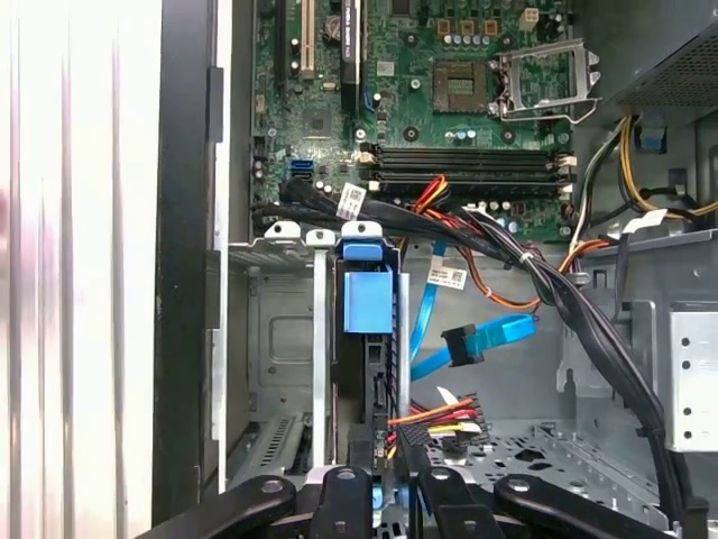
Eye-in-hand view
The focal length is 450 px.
How much is the distance from the surface at 38,282 to the surface at 293,149, in inches? -> about 8.8 inches
How much is the distance from the surface at 413,288 to the surface at 212,417, in inches? -> about 7.9 inches
How much is the distance from the surface at 432,519 to the surface at 706,263, in inches? -> about 8.0 inches
